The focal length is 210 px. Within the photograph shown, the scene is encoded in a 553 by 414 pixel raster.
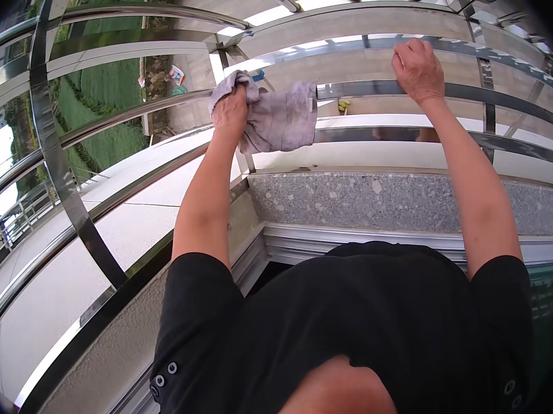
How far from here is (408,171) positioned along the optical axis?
1.196ft

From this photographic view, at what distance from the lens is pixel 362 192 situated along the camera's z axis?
42.5 cm

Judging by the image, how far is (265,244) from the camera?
0.589 meters

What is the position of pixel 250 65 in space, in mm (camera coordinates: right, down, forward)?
(-61, -344, 432)

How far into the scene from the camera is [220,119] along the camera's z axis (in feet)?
1.325

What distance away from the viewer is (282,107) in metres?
0.427

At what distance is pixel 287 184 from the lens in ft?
1.622

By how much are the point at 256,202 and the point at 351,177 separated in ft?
0.840

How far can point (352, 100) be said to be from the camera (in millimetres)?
4480

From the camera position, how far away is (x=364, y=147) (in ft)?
1.939

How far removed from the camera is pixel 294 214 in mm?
528

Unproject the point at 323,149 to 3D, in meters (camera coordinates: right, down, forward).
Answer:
(0.156, -0.189, 0.674)

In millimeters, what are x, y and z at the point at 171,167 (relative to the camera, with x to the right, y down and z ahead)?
(-185, -71, 340)
